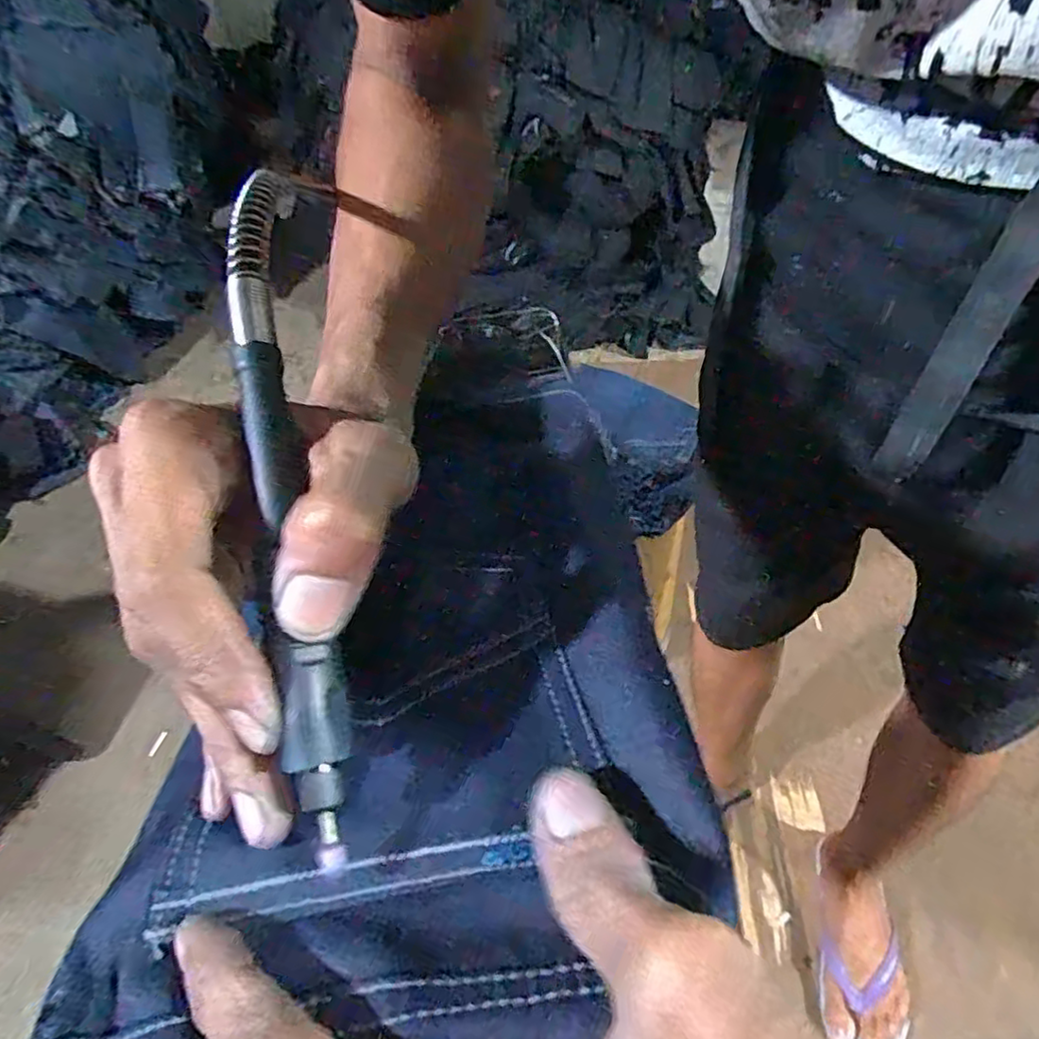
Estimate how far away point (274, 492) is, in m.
0.18
